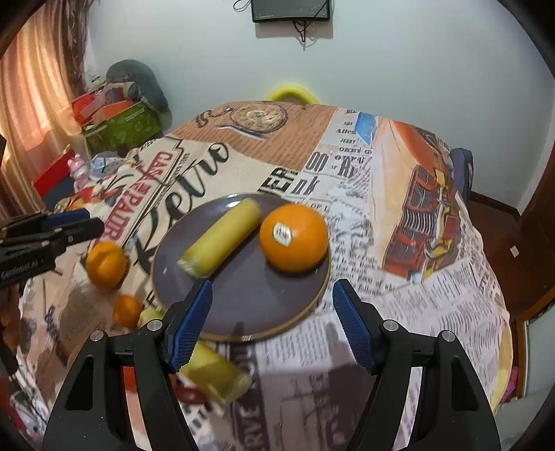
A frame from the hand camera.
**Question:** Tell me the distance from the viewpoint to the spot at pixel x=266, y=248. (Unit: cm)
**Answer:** 19.7 centimeters.

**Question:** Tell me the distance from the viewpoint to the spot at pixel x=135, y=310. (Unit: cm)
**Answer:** 17.6 centimeters.

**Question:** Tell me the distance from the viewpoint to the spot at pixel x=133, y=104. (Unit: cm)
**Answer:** 106.1 centimeters.

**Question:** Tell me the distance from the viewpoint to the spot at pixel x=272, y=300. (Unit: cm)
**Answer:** 19.3 centimeters.

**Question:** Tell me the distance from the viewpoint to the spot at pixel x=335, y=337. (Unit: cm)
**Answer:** 17.1 centimeters.

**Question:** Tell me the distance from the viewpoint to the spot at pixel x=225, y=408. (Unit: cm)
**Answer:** 13.0 centimeters.

